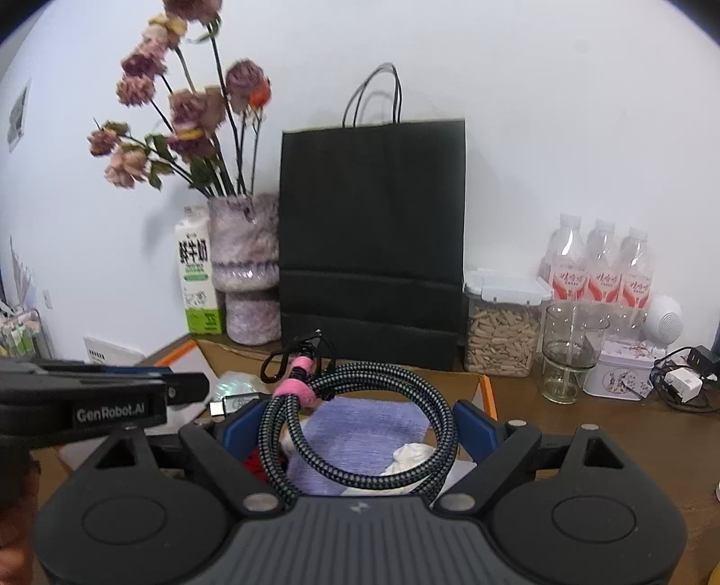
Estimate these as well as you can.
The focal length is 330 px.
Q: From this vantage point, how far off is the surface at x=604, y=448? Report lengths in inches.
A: 2.7
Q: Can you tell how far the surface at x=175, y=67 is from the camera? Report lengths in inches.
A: 19.3
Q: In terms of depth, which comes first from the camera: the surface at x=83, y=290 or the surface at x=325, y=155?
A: surface at x=325, y=155
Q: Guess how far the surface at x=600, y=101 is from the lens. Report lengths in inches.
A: 12.8
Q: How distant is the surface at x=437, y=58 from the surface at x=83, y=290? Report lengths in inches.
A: 47.4
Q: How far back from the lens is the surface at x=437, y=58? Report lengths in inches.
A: 15.1
